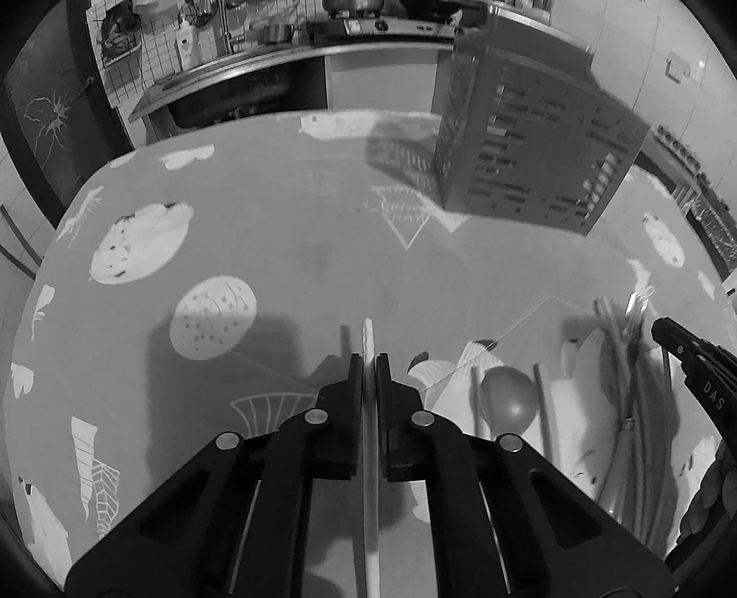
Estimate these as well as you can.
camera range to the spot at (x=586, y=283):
17.5 centimeters
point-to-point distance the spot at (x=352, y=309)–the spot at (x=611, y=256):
24.0 centimeters
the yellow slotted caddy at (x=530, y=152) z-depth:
15.3 centimeters
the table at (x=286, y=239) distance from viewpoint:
18.5 centimeters
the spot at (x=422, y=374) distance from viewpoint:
14.2 centimeters
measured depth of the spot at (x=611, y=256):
19.1 centimeters
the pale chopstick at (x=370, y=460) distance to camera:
10.3 centimeters
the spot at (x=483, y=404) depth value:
13.1 centimeters
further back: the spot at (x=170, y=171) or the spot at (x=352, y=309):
the spot at (x=170, y=171)
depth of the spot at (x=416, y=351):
14.9 centimeters
